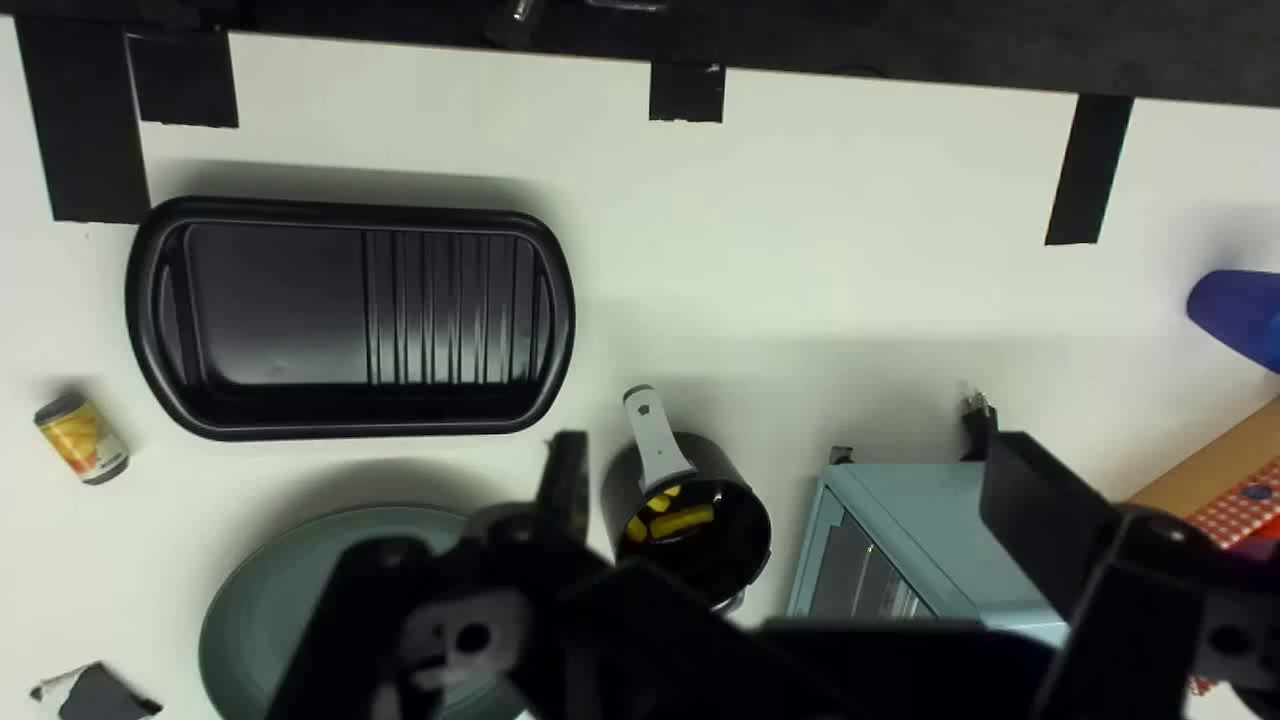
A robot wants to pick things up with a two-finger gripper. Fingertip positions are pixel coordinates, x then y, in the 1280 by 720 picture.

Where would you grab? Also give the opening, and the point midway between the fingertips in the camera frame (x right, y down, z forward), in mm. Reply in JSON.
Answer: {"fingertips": [[370, 387], [373, 440]], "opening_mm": 41, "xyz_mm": [-182, 36, 495]}

